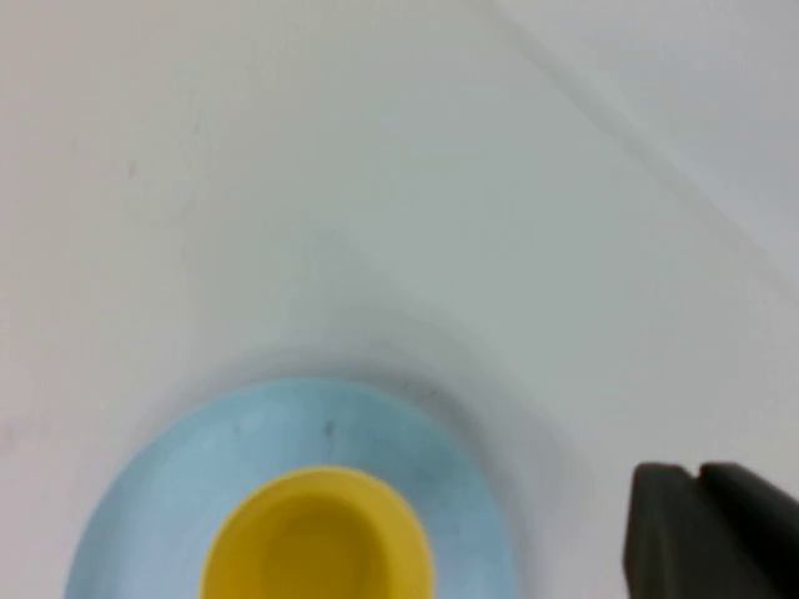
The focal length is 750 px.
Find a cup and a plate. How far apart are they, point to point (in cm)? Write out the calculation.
Cup: pixel (317, 537), depth: about 32.5 cm
Plate: pixel (164, 498), depth: about 32.5 cm
Offset in the image plane: about 6.8 cm
Depth offset = 32.5 - 32.5 = 0.0 cm
Total distance = sqrt(offset in the image plane^2 + depth offset^2) = sqrt(6.8^2 + 0.0^2) = 6.8 cm
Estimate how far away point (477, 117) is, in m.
0.380
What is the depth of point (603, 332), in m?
0.370
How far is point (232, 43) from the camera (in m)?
0.363
